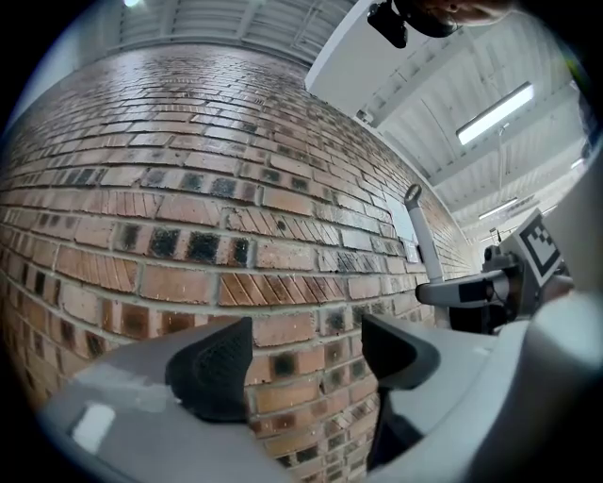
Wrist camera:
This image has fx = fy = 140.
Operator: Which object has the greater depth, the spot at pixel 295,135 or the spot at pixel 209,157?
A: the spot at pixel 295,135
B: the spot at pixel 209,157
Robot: A
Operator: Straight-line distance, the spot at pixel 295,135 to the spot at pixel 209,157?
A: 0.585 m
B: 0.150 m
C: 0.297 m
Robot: C
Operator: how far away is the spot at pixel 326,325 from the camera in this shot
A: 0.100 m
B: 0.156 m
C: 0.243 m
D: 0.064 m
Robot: C
